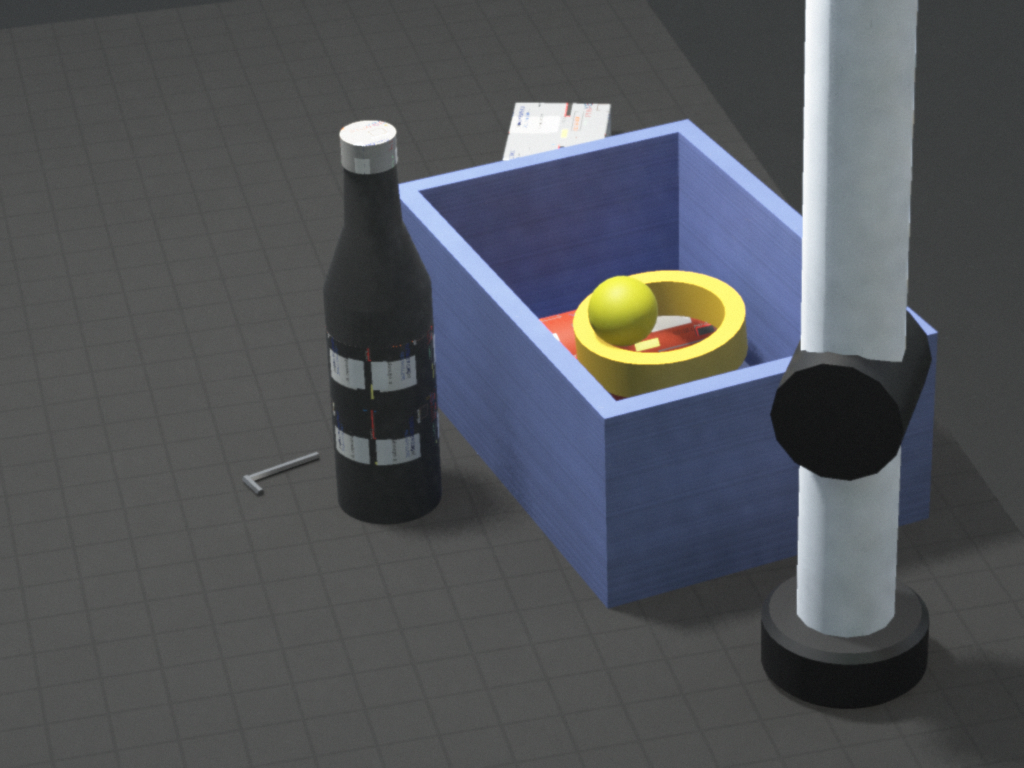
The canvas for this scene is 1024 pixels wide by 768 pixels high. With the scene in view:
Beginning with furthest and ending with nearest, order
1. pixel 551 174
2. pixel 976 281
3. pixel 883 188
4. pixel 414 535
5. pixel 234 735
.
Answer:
pixel 976 281, pixel 551 174, pixel 414 535, pixel 234 735, pixel 883 188

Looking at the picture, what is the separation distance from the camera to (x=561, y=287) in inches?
74.37

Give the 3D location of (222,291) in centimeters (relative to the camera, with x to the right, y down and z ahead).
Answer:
(-18.7, -6.0, 196.3)

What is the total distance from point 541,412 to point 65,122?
2.148 feet

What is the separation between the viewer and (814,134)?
56.00 inches

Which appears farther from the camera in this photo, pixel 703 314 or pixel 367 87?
pixel 367 87

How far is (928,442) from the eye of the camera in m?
1.68

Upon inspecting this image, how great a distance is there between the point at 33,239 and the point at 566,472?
0.54 meters

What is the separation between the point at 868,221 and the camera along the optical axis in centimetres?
143.1

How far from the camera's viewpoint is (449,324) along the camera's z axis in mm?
1775

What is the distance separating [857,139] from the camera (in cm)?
141.0

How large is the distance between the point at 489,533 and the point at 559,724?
0.18 metres

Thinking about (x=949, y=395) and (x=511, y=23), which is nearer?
(x=511, y=23)

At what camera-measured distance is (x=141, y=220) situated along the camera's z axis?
2.05m

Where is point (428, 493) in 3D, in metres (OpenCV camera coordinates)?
(-0.047, 0.062, 1.722)

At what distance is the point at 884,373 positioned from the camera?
57.71 inches

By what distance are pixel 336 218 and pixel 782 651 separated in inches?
23.89
